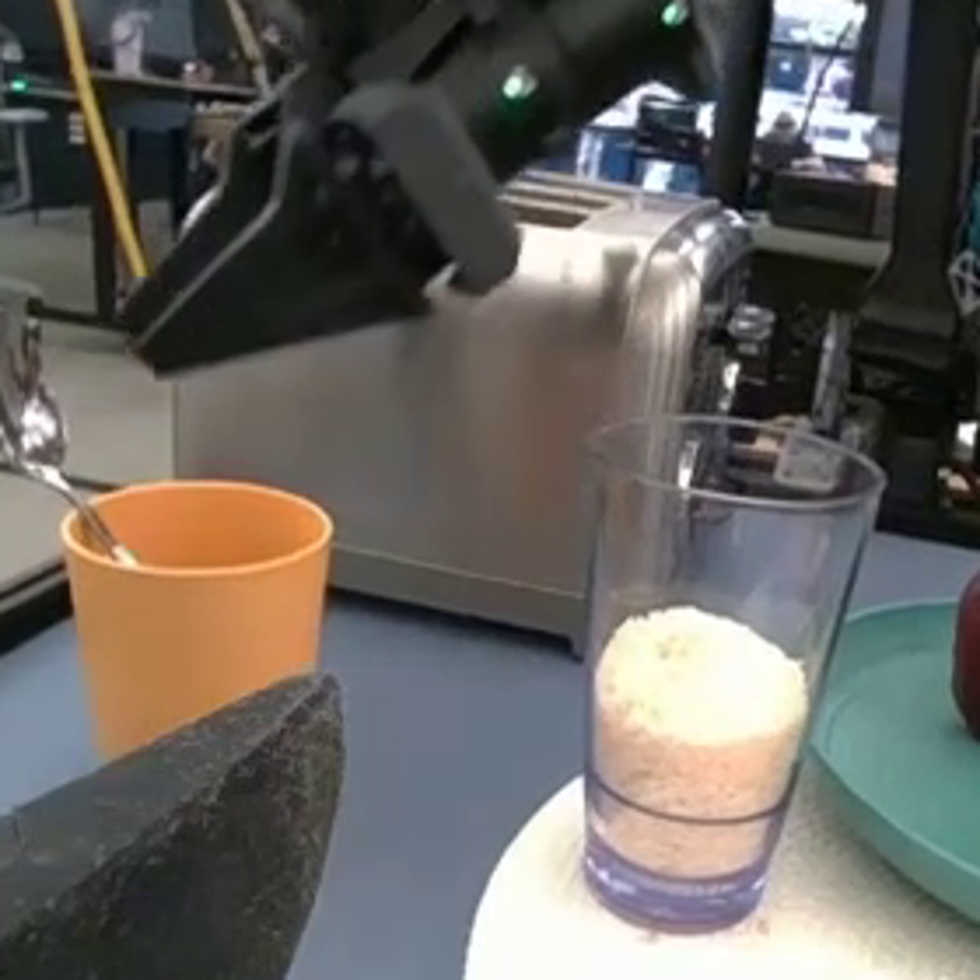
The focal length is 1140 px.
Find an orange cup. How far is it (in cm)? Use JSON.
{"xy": [197, 621], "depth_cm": 33.9}
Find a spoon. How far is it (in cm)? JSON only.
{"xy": [5, 337], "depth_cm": 33.0}
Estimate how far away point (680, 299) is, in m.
0.504
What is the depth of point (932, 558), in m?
0.735
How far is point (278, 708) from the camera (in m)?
0.095
